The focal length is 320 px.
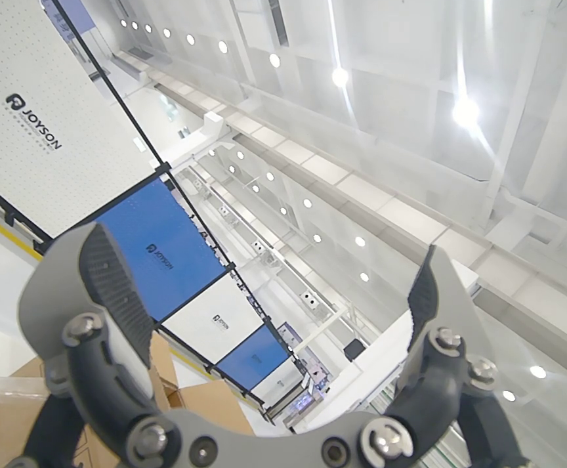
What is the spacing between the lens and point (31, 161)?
194.8 cm

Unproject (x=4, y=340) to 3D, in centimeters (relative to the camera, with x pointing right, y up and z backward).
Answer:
(-49.6, -19.0, -51.7)

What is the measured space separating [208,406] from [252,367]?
180.27 inches

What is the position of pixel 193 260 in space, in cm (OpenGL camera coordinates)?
(-92.8, -27.4, -323.4)

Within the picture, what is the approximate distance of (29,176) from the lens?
198.6cm

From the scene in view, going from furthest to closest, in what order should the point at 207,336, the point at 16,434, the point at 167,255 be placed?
1. the point at 207,336
2. the point at 167,255
3. the point at 16,434

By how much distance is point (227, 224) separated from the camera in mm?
8279

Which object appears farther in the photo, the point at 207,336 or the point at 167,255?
the point at 207,336

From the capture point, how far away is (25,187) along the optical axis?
200.2 cm

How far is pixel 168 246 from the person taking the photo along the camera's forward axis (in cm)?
295.4

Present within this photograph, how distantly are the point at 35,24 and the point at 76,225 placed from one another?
4.425ft

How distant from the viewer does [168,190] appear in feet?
8.716

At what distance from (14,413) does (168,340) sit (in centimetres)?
353.7

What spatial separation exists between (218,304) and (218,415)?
3.290 metres

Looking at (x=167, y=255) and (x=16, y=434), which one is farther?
(x=167, y=255)

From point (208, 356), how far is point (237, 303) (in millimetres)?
934

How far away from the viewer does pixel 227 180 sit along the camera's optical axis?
29.287ft

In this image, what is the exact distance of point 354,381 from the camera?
6199mm

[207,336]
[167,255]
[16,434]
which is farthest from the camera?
[207,336]

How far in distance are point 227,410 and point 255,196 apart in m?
8.439

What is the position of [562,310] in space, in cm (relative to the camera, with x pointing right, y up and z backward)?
(423.2, -116.2, -468.8)

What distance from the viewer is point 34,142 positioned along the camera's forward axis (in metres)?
1.908
